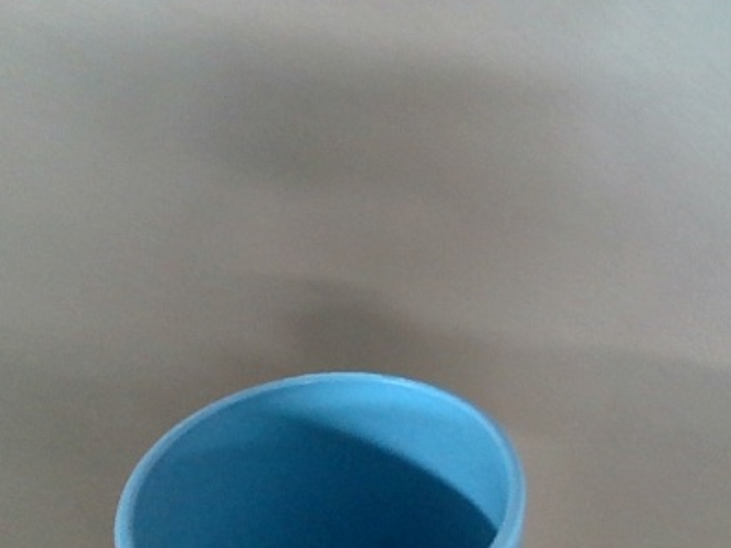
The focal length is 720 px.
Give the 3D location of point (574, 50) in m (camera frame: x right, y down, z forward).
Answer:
(0.065, -0.069, 0.227)

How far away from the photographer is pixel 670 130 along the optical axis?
22.6 cm

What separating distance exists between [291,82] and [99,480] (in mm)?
196

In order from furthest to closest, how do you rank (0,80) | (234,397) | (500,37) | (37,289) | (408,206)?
(37,289), (0,80), (408,206), (500,37), (234,397)

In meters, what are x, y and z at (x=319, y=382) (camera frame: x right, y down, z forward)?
(-0.011, 0.025, 0.164)

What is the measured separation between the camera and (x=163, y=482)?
14.8 centimetres

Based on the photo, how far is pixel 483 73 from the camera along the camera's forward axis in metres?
0.236

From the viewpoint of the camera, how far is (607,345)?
0.248 meters

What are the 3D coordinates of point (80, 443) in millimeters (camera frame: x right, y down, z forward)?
(-126, 75, 314)

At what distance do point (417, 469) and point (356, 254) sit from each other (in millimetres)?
110

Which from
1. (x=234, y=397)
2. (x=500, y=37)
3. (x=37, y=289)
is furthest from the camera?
(x=37, y=289)

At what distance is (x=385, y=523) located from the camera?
175 millimetres

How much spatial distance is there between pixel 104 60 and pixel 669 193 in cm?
20.1

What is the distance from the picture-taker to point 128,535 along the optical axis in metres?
0.127

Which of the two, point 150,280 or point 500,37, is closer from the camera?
point 500,37

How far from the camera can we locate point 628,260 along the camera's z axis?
0.239 meters

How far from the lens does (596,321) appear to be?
0.246 meters

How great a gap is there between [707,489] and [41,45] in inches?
11.50

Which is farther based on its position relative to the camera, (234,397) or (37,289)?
(37,289)

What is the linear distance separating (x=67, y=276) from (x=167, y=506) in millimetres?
171

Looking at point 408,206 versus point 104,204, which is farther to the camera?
point 104,204

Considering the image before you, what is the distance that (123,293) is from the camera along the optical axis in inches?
11.38

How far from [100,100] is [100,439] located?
5.65 inches
